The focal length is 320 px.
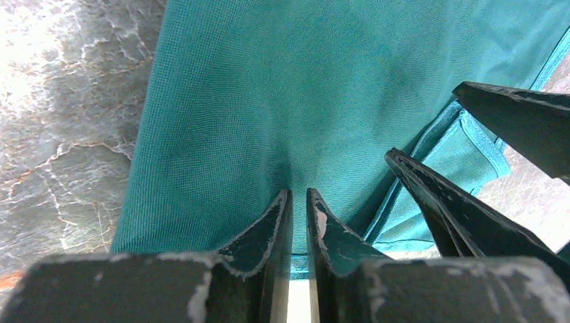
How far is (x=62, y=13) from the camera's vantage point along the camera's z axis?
86mm

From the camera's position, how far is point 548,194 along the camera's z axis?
336mm

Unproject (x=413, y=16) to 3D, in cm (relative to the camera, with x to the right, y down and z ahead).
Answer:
(5.8, -6.5, 13.9)

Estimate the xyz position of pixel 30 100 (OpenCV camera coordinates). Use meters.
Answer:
(-0.070, -0.017, 0.092)

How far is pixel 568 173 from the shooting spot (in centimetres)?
12.4

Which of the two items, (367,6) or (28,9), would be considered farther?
(367,6)

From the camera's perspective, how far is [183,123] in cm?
11.2

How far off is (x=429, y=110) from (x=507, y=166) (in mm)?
115

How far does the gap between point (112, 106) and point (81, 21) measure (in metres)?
0.025

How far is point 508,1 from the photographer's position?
0.164m

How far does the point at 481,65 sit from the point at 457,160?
0.061 metres

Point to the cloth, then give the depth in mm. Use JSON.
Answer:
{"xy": [279, 74], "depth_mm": 123}

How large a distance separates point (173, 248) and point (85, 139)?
0.174 ft

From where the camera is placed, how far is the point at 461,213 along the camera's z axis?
104 mm

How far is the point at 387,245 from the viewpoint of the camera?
20.8 centimetres

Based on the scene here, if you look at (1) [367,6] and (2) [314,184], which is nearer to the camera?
(1) [367,6]

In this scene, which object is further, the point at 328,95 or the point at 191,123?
the point at 328,95

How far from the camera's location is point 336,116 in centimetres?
14.4
